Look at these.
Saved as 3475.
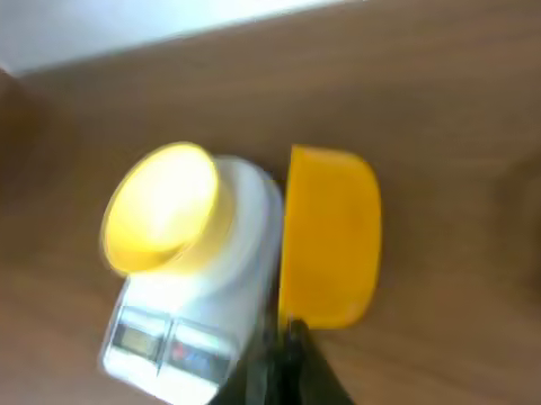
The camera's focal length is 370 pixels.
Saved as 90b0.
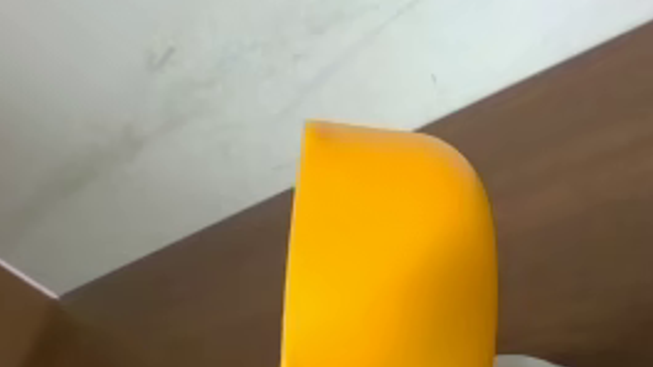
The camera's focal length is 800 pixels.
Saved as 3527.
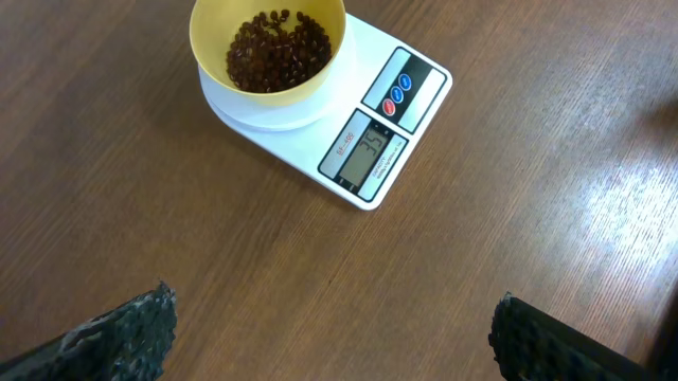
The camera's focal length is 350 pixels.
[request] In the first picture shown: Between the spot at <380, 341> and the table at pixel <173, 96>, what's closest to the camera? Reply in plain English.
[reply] Of the two, the spot at <380, 341> and the table at pixel <173, 96>, the one nearest the camera is the spot at <380, 341>.
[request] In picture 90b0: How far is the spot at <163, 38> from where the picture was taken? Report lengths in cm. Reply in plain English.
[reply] In camera coordinates, the spot at <163, 38> has a depth of 66.0 centimetres.
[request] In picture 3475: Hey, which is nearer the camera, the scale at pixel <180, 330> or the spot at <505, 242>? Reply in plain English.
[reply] Measured from the camera, the closer of the scale at pixel <180, 330> and the spot at <505, 242> is the spot at <505, 242>.
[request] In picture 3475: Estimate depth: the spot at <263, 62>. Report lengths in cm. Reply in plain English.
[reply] Looking through the camera, the spot at <263, 62> is about 49.4 centimetres away.
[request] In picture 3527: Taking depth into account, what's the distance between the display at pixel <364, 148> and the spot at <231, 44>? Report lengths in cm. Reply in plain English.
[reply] distance from the display at pixel <364, 148> to the spot at <231, 44> is roughly 14.9 centimetres
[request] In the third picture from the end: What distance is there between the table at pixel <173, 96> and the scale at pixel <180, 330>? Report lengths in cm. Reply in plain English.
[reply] Going straight from the table at pixel <173, 96> to the scale at pixel <180, 330> covers 36.8 centimetres.
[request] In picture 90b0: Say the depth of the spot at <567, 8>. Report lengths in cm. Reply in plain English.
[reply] From the lens, the spot at <567, 8> is about 53.5 centimetres away.
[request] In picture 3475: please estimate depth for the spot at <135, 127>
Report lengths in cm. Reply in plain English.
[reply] The spot at <135, 127> sits 56.2 centimetres from the camera.
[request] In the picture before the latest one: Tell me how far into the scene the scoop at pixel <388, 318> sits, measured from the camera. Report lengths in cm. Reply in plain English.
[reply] The scoop at pixel <388, 318> lies at roughly 11.1 centimetres from the camera.
